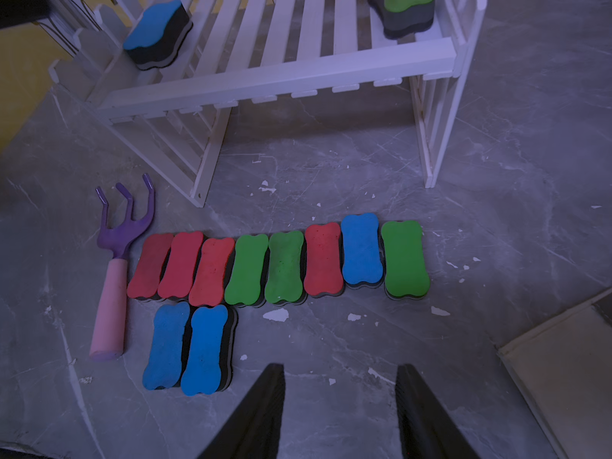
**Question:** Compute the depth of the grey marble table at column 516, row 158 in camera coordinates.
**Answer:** Around 26.5 cm.

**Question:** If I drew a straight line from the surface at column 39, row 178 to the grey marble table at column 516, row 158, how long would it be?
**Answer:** Just about 66.9 cm.

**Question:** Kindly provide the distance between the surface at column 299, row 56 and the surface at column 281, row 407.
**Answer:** The distance is about 22.0 cm.

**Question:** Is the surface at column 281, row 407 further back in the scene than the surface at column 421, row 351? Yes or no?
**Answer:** No.

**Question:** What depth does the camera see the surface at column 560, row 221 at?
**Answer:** Looks like 22.8 cm.

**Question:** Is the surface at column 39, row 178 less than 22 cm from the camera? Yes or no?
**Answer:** No.

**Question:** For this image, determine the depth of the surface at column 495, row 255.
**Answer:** I'd say 23.1 cm.

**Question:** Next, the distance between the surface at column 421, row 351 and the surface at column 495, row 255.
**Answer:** Somewhere around 11.3 cm.

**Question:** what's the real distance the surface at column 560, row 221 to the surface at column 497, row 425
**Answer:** Around 18.7 cm, point to point.

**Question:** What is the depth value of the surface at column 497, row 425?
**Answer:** I'd say 18.2 cm.

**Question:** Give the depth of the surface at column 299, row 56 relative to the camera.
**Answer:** That's 20.8 cm.

